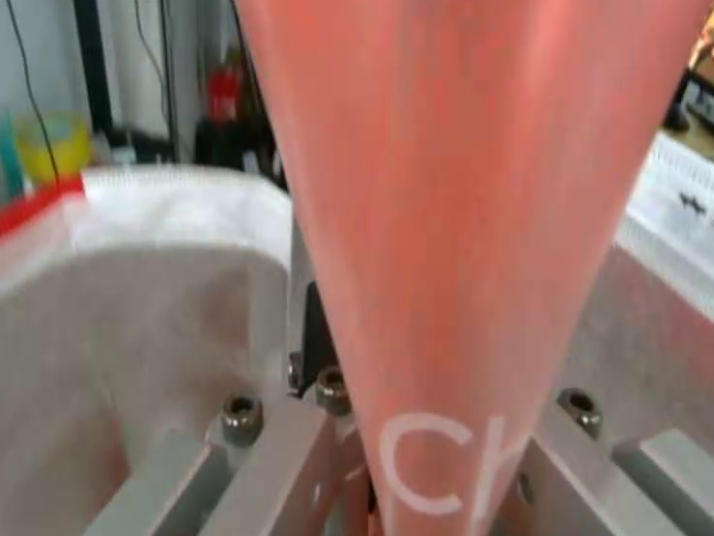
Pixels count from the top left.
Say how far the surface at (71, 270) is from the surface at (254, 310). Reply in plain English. A string stretched from the surface at (71, 270) to the surface at (254, 310) would measure 81mm.
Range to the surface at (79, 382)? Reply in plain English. The z-distance from the camera to the surface at (79, 382) is 215mm.
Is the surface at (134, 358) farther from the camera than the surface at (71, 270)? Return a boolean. True
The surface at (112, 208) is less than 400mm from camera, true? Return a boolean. True
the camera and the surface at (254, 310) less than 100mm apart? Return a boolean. False
